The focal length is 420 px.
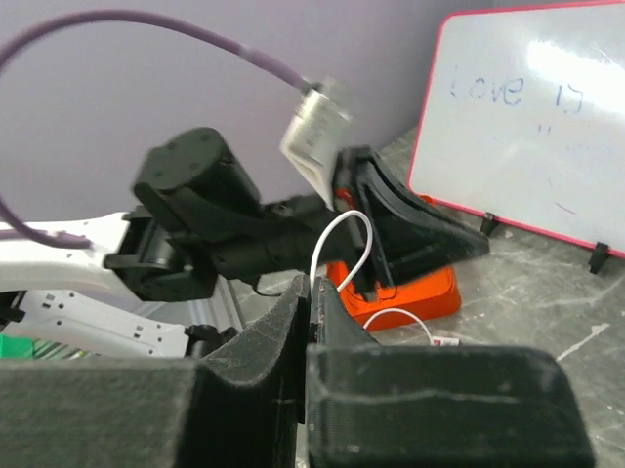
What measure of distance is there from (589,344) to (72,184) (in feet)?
2.51

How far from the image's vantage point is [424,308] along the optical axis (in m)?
0.58

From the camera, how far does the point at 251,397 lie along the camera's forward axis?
47 millimetres

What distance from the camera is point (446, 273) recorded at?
2.053 feet

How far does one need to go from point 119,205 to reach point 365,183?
1.893 feet

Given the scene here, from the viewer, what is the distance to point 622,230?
1.623 ft

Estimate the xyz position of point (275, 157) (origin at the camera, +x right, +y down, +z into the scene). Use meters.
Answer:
(-0.067, -0.143, 0.792)

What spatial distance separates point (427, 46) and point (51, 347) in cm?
99.3

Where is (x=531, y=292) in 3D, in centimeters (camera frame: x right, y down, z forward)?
(29.7, 7.9, 55.9)

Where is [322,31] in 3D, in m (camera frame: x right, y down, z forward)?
(0.017, -0.331, 0.687)

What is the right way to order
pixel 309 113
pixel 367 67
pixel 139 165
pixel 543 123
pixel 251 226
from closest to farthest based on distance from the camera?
pixel 309 113
pixel 251 226
pixel 543 123
pixel 139 165
pixel 367 67

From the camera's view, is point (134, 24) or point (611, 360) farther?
point (134, 24)

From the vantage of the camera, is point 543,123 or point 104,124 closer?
point 543,123

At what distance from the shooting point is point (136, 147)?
2.240 feet

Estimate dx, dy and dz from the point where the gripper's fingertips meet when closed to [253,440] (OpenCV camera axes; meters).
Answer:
(-0.009, 0.009, -0.093)

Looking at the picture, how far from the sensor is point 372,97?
2.620 feet

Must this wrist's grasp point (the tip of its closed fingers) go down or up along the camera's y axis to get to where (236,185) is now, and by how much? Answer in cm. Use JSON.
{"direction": "up", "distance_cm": 5.0}

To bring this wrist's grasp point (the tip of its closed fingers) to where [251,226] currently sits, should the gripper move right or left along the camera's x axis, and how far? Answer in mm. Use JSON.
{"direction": "left", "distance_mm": 43}

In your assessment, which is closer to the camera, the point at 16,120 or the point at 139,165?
the point at 16,120

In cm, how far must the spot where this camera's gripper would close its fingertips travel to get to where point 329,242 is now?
15.1

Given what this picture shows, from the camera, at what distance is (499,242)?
62.2 cm

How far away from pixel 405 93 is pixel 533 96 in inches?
11.57

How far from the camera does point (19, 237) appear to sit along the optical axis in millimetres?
375

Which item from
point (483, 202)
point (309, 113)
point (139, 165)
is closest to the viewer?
point (309, 113)

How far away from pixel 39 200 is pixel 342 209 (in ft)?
1.93

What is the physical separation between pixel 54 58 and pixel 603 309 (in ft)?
2.56

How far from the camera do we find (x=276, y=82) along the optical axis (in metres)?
0.71
